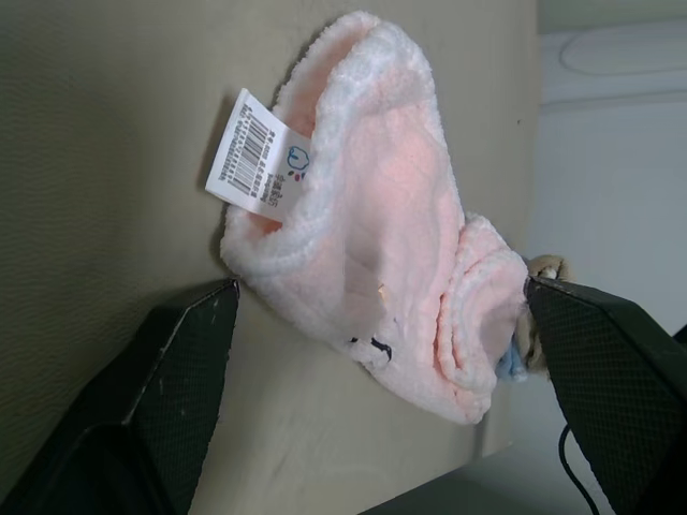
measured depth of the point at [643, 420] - 6 cm.
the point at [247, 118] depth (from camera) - 9 cm.
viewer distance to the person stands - Not in the image.
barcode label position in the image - [259, 161]
